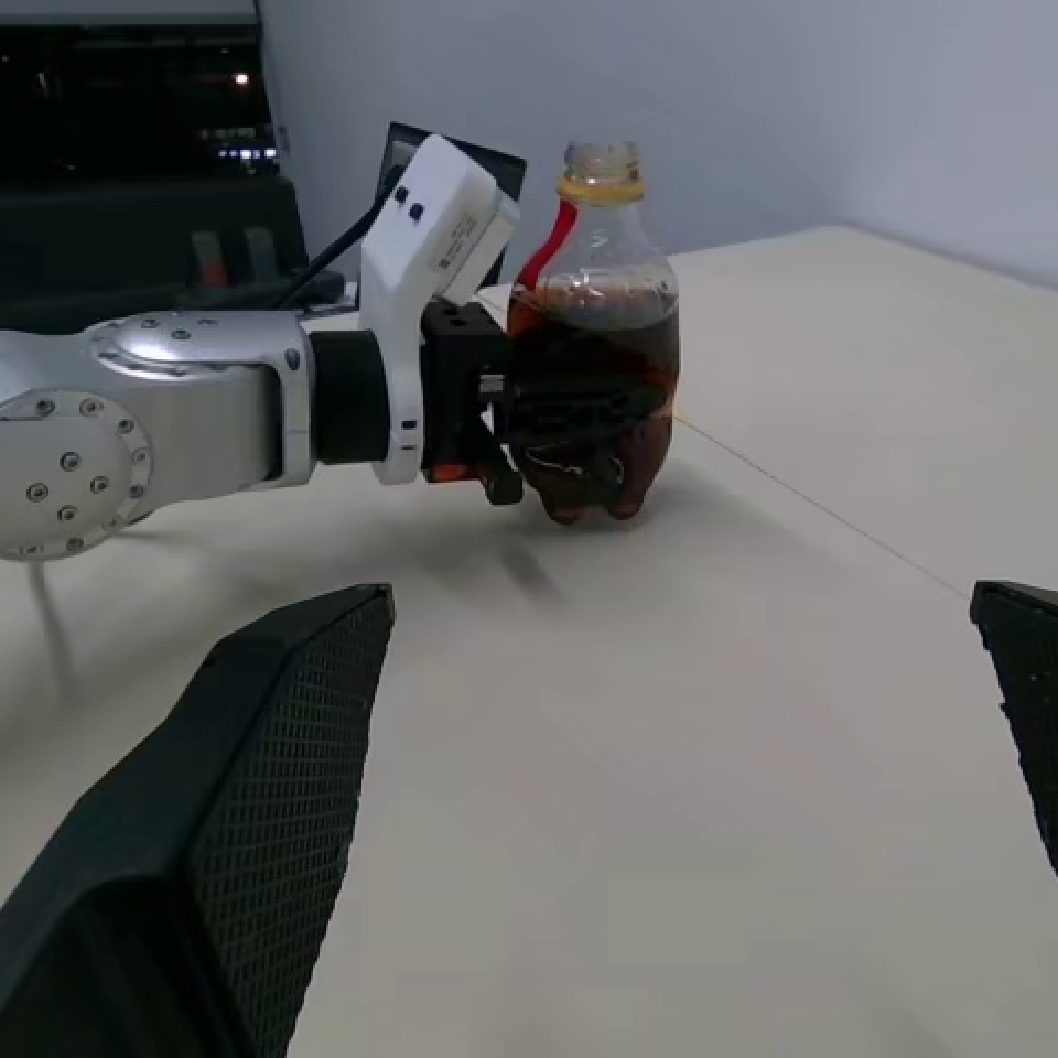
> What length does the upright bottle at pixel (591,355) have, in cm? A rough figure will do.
Around 14 cm long.
